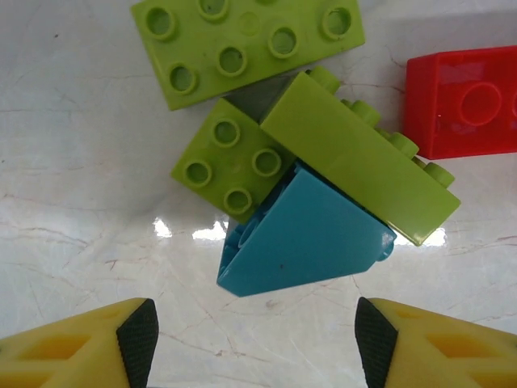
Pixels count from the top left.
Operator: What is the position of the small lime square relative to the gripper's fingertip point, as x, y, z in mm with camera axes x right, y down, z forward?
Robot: (-8, -47, 10)
